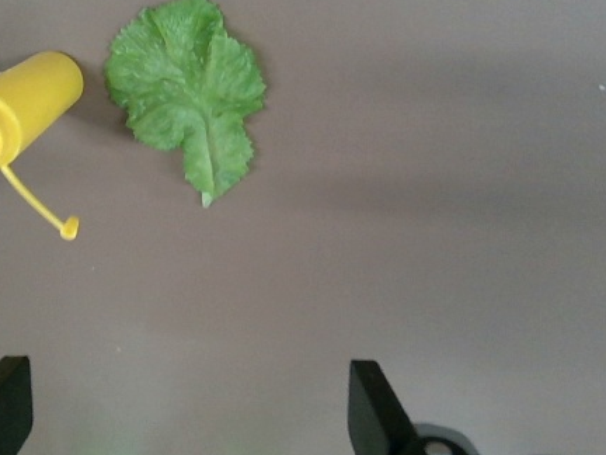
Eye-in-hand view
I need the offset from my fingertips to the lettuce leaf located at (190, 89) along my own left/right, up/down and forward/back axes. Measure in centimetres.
Left 2 cm, up 10 cm, forward 27 cm.
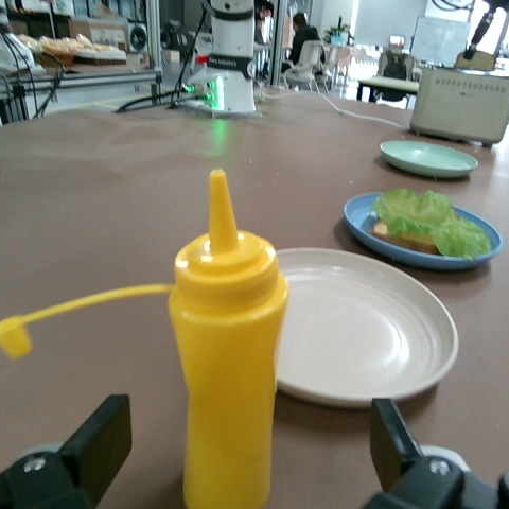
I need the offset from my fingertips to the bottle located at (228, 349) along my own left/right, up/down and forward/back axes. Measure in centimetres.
Left 1 cm, up 3 cm, back 2 cm.
